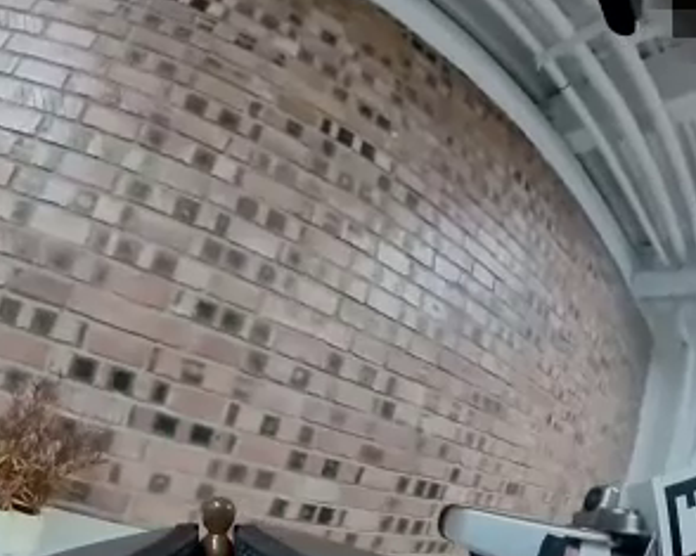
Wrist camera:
Roughly how far is pixel (216, 505) from pixel (510, 266) in the actual scene? Report lengths in cm. Return JSON.
=> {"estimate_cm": 136.6}
How much depth separates pixel (159, 322) from pixel (510, 266)? Report lengths in cm. Return JSON.
=> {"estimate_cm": 71.7}
Compared with pixel (216, 505), is pixel (408, 554) closer to the camera? Return JSON.
=> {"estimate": false}
What is the Euclidean distance between pixel (107, 60) and pixel (159, 322)? Report lengths in cm. Return JSON.
=> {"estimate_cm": 58.1}
In this photo, does pixel (86, 292) lie less than 100 centimeters from the point the shot was taken from? Return JSON.
=> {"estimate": true}
